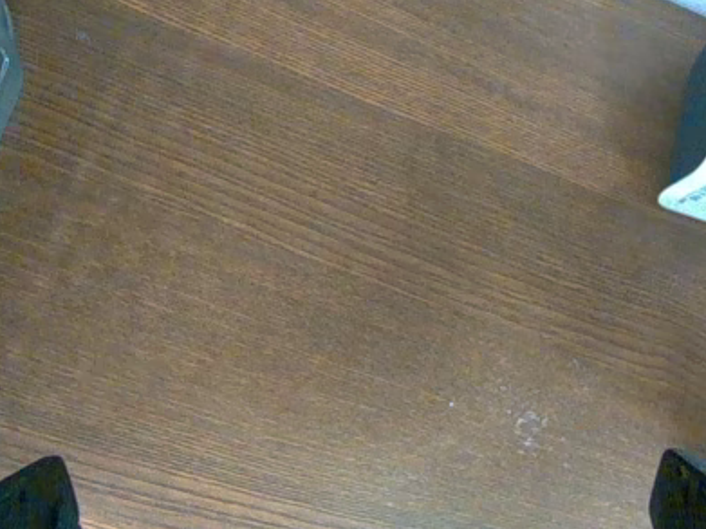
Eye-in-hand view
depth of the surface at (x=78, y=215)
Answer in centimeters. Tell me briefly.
The camera is separated from the surface at (x=78, y=215) by 33.9 centimeters.
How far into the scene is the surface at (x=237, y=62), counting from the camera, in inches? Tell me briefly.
The surface at (x=237, y=62) sits 14.2 inches from the camera.
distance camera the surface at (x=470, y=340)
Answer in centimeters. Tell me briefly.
Relative to the camera, the surface at (x=470, y=340) sits at a depth of 35.8 centimeters.
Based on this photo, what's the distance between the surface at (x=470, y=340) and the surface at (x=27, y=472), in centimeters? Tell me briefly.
The surface at (x=470, y=340) and the surface at (x=27, y=472) are 29.8 centimeters apart.
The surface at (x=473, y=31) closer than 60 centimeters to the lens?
Yes.
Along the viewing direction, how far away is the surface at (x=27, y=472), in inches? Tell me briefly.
The surface at (x=27, y=472) appears at a camera distance of 3.3 inches.
